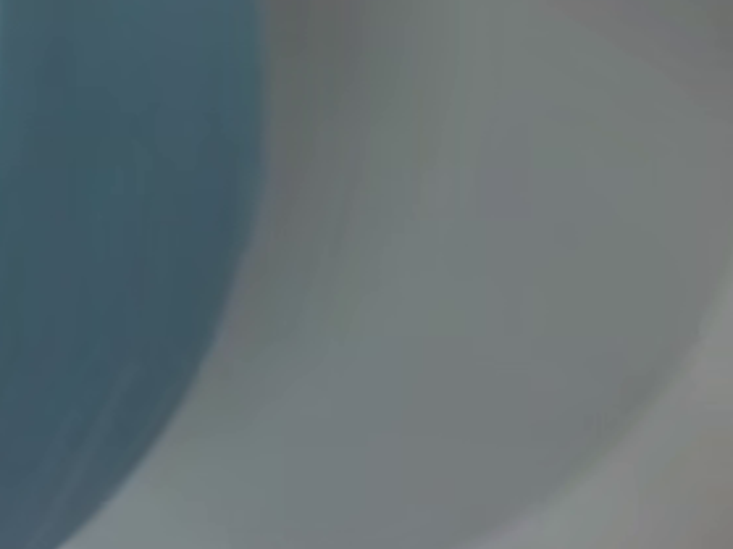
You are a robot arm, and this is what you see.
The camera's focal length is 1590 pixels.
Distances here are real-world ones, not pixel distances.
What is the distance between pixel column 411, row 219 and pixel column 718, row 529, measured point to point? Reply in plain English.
I get 69 millimetres.
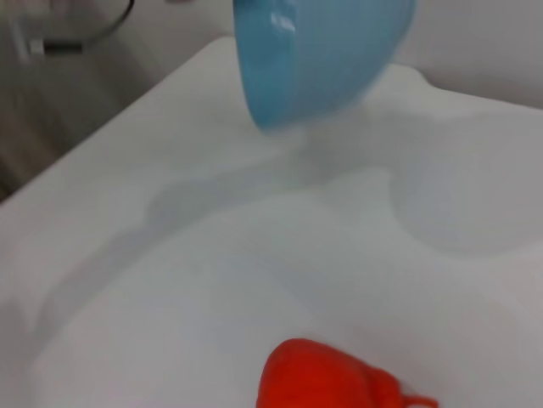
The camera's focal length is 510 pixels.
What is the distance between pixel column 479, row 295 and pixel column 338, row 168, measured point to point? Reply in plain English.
I get 187 millimetres.
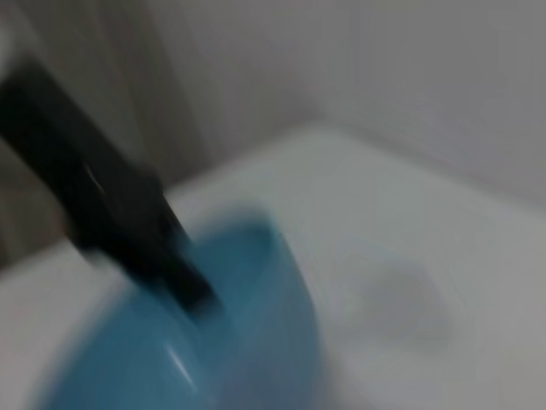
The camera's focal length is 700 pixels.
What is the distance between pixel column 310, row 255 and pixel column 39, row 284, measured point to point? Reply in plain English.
I get 266 millimetres.
